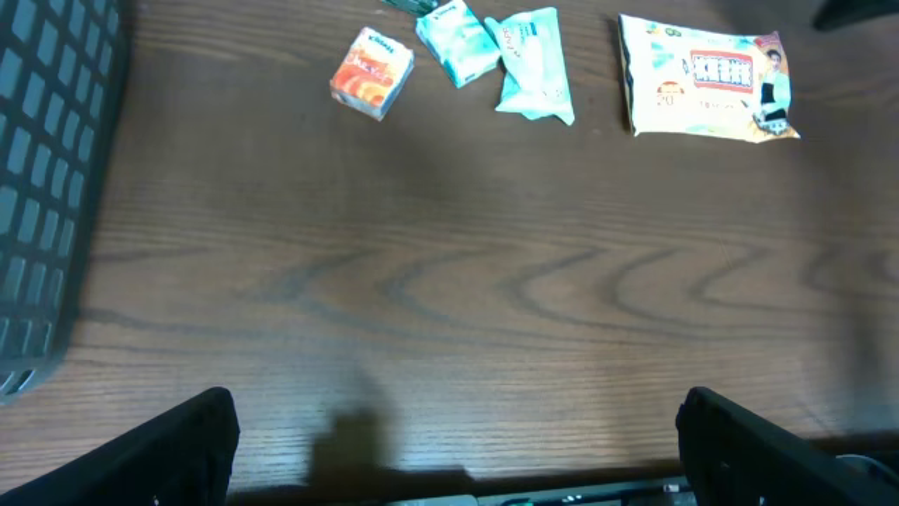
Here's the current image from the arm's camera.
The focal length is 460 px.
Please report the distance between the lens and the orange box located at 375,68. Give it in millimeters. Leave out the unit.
418
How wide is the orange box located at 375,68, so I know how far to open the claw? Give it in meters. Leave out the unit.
0.06
